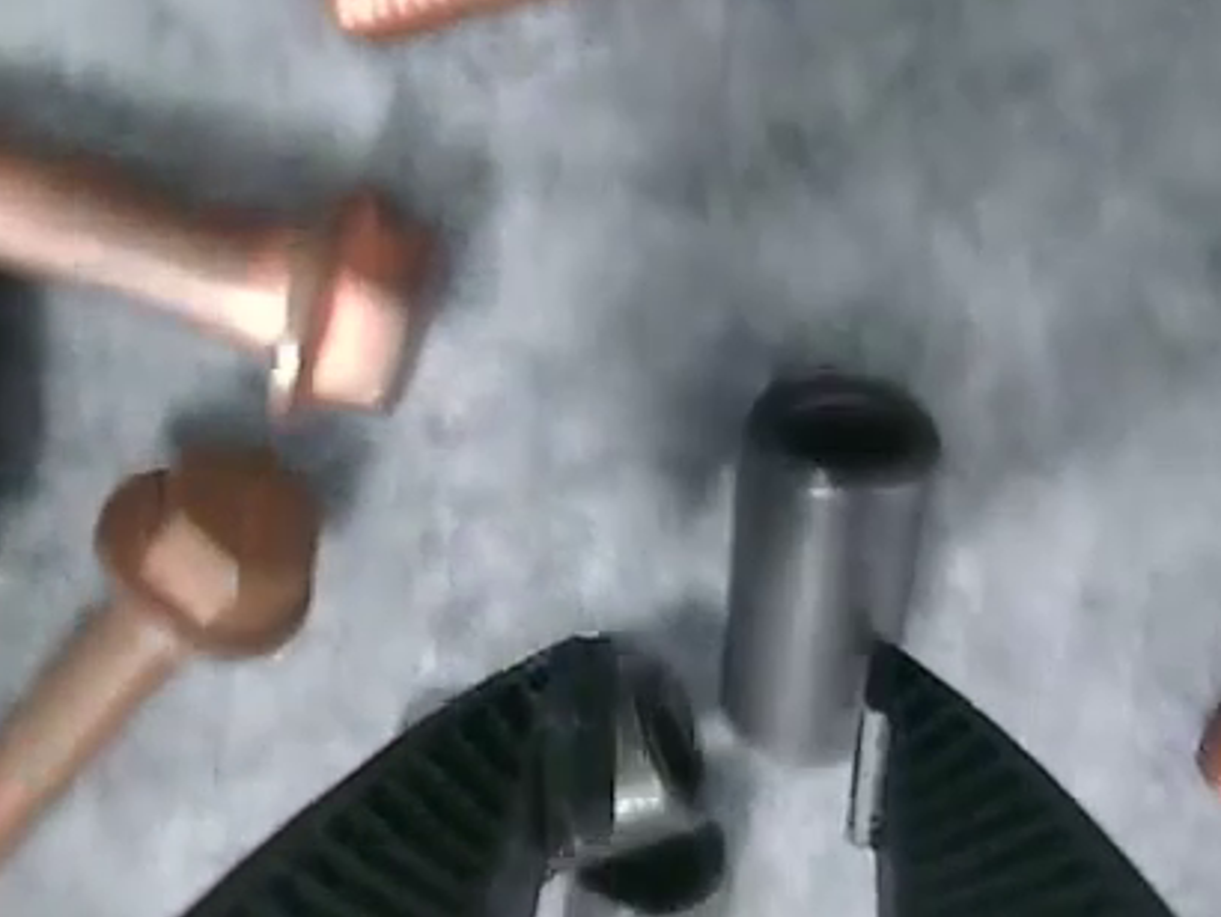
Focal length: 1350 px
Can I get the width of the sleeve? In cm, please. 1.8 cm
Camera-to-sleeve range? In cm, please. 12.4 cm
